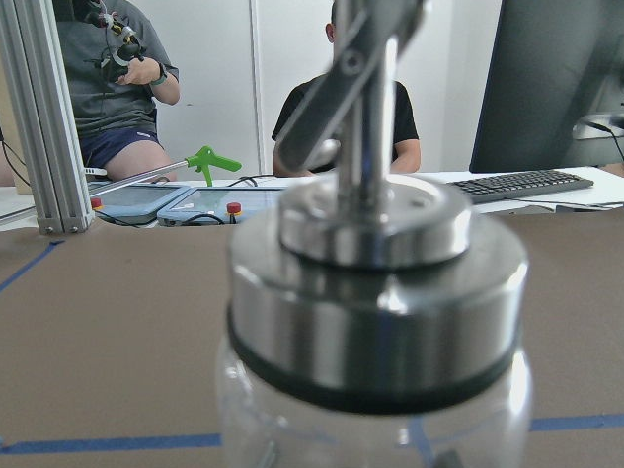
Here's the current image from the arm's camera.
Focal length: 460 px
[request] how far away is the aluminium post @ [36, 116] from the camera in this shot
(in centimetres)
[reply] About 56.8 centimetres
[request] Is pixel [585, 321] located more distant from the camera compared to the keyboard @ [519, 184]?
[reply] Nope
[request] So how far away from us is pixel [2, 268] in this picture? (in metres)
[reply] About 0.536 metres
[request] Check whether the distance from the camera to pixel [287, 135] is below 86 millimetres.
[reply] Nope
